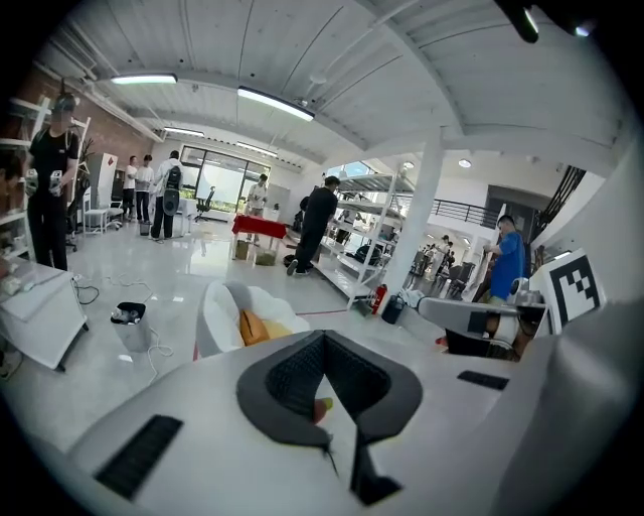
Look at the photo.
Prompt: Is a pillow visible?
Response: Yes

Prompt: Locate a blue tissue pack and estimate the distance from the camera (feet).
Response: Not in view

